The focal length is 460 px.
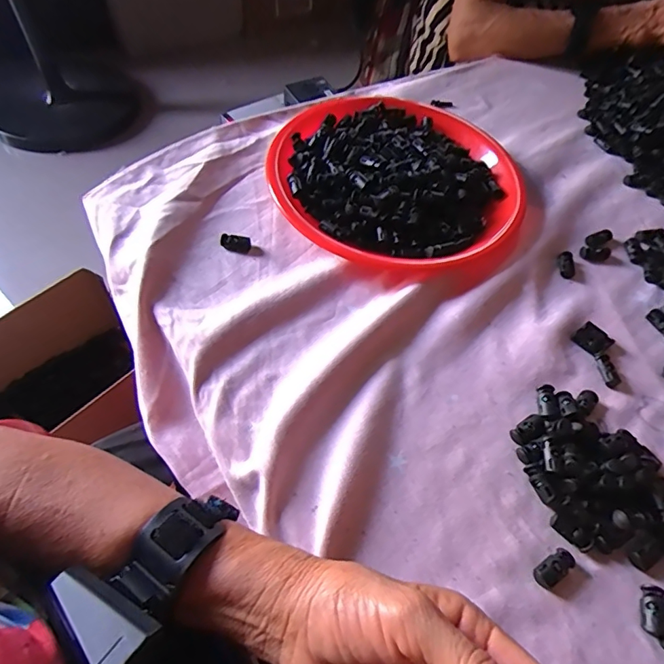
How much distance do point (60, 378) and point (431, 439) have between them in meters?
0.753

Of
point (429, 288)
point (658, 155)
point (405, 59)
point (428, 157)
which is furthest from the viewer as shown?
point (405, 59)

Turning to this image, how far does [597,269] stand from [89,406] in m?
0.660

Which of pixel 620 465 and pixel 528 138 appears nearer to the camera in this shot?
pixel 620 465

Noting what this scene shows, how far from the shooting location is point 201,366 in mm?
359

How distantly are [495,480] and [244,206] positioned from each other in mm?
334

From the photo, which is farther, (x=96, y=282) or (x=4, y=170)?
(x=4, y=170)

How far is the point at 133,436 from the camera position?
388 millimetres

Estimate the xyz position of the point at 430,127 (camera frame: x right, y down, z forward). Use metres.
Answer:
(0.111, -0.231, 0.520)

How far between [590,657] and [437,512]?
0.383 ft

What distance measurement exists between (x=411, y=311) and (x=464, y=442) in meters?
0.116

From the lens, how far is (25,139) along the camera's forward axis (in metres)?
1.193

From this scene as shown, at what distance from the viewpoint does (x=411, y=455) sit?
337 mm

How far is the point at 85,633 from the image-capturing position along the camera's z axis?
0.723 ft

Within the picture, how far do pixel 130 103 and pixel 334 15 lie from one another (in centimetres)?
82.9

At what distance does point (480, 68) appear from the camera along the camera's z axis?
2.099 ft

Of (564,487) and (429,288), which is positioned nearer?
(564,487)

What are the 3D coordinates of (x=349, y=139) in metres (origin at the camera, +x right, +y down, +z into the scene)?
(0.019, -0.200, 0.478)

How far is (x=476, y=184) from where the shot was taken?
18.40 inches

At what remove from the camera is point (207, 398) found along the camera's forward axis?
34.8cm

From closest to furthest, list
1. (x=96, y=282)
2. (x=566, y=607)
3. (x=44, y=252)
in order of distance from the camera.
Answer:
(x=566, y=607)
(x=96, y=282)
(x=44, y=252)

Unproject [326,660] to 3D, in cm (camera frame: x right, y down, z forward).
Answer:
(-0.2, 15.6, 21.8)

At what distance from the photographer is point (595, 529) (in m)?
0.308
